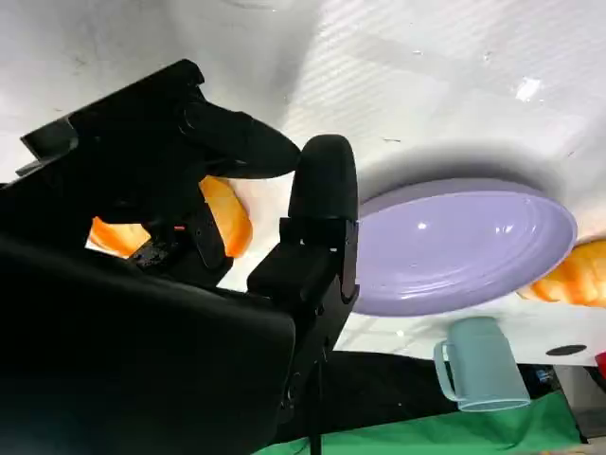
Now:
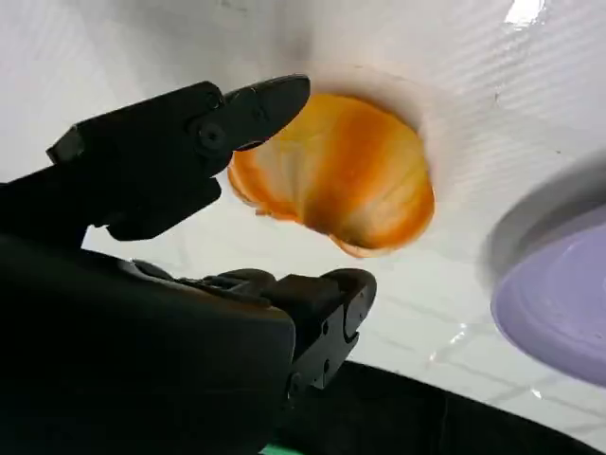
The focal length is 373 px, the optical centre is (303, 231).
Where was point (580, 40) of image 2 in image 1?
[310, 129]
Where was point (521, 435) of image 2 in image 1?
[378, 366]
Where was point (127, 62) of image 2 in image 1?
out of view
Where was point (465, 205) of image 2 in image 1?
[277, 222]
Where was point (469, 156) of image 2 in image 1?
[270, 193]
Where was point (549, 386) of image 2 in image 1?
[370, 326]
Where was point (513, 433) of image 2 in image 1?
[373, 367]
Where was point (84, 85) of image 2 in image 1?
out of view
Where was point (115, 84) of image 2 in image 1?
out of view
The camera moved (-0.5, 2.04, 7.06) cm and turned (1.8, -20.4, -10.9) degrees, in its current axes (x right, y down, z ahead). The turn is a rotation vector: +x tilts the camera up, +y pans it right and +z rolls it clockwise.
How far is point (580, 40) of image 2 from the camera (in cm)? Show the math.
Match in image 1: (310, 129)
Lens distortion: small
Without the rotation = (310, 129) rotated by (-1.8, 20.4, 10.9) degrees = (469, 150)
Shift in x = 469 − 580 = -111 px
Pixels from centre = 469 − 303 = 166 px
Depth = (focal length × move right − pixels from centre × move ahead) / shift = (373 × (-0.5) − 166 × 7.06) / (-111) = (-186.5 − 1171.96) / (-111) = -1358.46 / (-111) = 12.2 cm
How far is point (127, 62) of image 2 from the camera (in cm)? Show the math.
Match in image 1: out of view, so can't triangulate
Depth ≈ 19.5 cm
